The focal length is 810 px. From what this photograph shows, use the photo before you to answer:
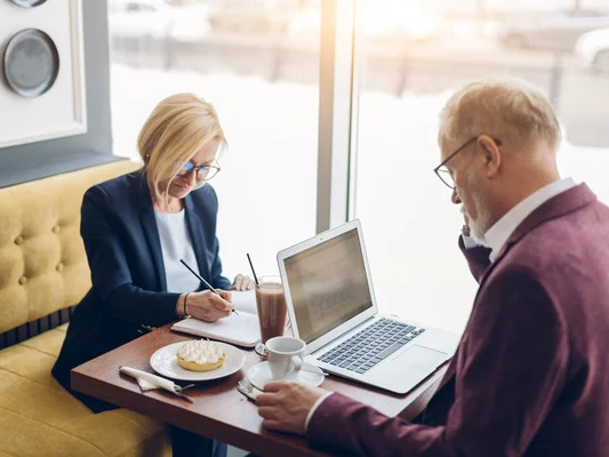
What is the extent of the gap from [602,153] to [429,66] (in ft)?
2.16

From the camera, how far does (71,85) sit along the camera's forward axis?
298cm

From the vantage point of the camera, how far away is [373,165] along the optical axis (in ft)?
10.1

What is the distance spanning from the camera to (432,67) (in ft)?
9.33

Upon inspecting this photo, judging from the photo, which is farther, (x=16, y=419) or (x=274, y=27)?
(x=274, y=27)

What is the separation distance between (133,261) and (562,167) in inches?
57.2

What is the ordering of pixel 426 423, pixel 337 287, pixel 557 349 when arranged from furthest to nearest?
pixel 337 287 > pixel 426 423 > pixel 557 349

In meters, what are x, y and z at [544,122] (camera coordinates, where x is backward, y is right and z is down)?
(-1.54, 0.46, -0.20)

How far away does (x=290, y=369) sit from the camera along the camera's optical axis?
1.78 meters

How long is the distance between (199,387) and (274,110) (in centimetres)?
165

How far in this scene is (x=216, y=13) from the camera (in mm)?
3198

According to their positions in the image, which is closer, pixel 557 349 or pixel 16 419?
pixel 557 349

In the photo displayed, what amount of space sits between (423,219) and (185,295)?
1174 millimetres

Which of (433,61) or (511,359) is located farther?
(433,61)

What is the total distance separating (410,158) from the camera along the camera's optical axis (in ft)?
9.83

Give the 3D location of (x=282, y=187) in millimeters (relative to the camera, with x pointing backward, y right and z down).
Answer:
(-3288, -89, -166)

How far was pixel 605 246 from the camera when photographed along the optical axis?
4.96 feet

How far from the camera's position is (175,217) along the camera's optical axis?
2.44m

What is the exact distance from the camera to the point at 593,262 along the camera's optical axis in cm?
147

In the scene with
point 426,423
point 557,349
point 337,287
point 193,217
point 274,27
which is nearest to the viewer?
point 557,349

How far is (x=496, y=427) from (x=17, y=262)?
68.0 inches

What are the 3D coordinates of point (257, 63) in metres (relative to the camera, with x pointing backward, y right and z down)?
(-3.17, -0.18, -0.65)

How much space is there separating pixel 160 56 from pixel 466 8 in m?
1.37
